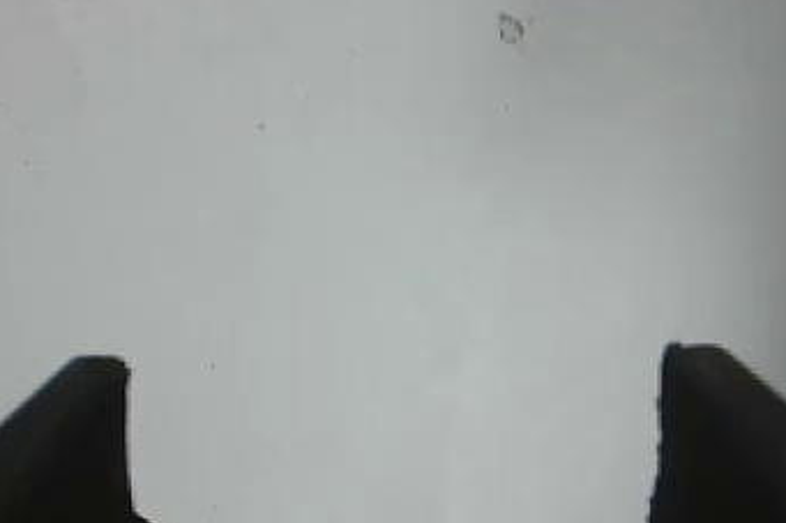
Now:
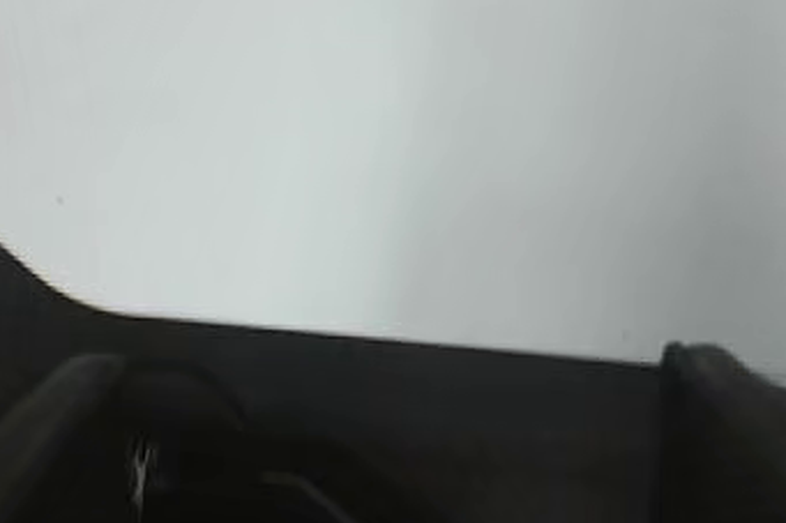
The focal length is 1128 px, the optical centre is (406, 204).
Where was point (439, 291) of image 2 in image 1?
out of view
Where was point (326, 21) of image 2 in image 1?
[431, 379]
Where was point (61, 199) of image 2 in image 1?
[221, 512]
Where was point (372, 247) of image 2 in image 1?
out of view
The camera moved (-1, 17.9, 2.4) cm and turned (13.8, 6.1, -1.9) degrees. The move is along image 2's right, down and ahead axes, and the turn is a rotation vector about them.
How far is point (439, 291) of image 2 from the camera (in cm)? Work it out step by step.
In image 1: out of view, so can't triangulate
Depth ≈ 28.2 cm
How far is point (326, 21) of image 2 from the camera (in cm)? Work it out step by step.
In image 1: (431, 379)
Lens distortion: small
Corrected for the turn = (431, 379) rotated by (-13.8, -6.1, 1.9) degrees = (297, 674)
Parallax in y = 674 − 21 = 653 px
Pixels from centre = 674 − 204 = 470 px
Depth = (focal length × move down − pixels from centre × move ahead) / parallax = (1128 × 17.9 − 470 × 2.4) / 653 = (20191.2 − 1128) / 653 = 19063.2 / 653 = 29.2 cm
